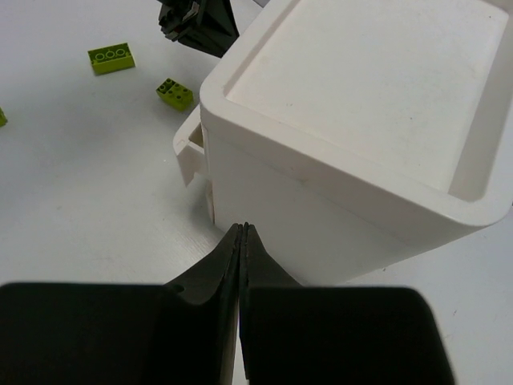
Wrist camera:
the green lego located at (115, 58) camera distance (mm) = 508
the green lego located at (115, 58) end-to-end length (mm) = 63
